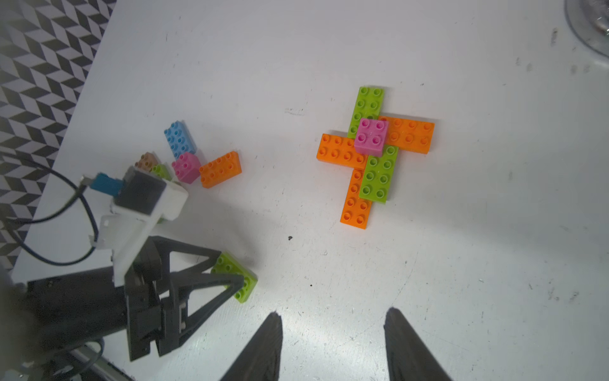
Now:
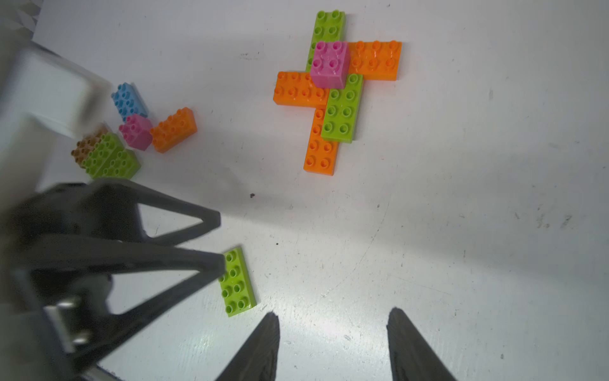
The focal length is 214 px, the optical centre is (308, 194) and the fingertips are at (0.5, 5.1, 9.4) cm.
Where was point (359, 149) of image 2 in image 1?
[390, 208]
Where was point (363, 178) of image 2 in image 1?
[393, 236]
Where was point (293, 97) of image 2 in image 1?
[335, 158]
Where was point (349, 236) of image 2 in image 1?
[378, 286]
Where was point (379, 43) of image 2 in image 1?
[415, 122]
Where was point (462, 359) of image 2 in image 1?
out of view
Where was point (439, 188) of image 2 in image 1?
[461, 253]
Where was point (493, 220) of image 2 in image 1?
[509, 288]
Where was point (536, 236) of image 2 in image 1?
[547, 307]
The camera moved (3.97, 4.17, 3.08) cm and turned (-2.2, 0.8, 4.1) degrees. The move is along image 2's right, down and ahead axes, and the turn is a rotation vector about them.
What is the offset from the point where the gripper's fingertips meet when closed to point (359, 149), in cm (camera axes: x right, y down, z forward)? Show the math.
Match in image 1: (390, 208)
Lens distortion: small, but non-square pixels can throw off triangulation
Depth: about 21.3 cm
Right of the camera: about 5.0 cm
Down from the camera: about -4.2 cm
Offset = (right, down, depth) - fingertips = (5.0, -4.2, 21.3) - (0.5, 5.1, 9.4) = (4.5, -9.3, 11.9) cm
Between the fingers? no
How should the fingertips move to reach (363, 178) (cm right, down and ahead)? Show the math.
Match in image 1: (393, 236)
Lens distortion: small, but non-square pixels can throw off triangulation
Depth: about 20.9 cm
Right of the camera: about 5.4 cm
Down from the camera: about -1.4 cm
Offset = (right, down, depth) - fingertips = (5.4, -1.4, 20.9) - (0.5, 5.1, 9.4) = (4.9, -6.5, 11.5) cm
Between the fingers? no
